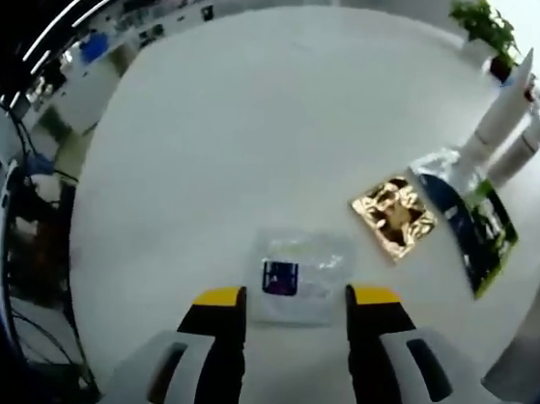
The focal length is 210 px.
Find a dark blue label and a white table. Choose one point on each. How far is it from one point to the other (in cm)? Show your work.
Dark blue label: at (294, 275), depth: about 12.3 cm
White table: at (250, 136), depth: about 20.1 cm
Gap across the image: about 12.0 cm
Depth gap = 20.1 - 12.3 = 7.8 cm
Total distance = sqrt(gap across the image^2 + depth gap^2) = sqrt(12.0^2 + 7.8^2) = 14.3 cm
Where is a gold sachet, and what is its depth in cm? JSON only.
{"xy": [394, 215], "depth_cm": 15.7}
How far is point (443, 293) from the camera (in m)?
0.123
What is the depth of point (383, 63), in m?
0.288
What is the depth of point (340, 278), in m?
0.135
